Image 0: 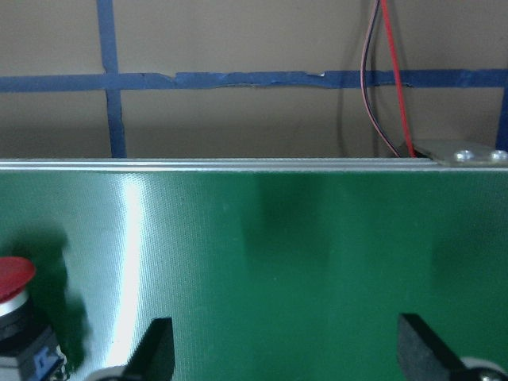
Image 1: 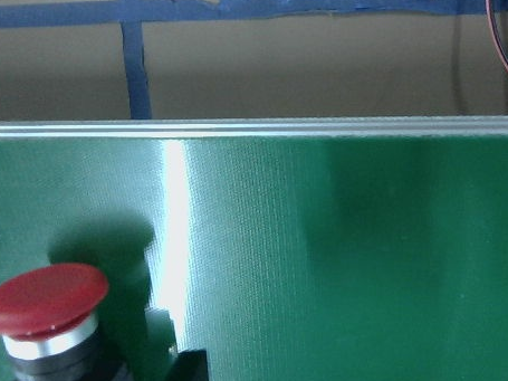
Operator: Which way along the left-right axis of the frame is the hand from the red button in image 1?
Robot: right
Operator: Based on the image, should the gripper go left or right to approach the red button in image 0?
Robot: left
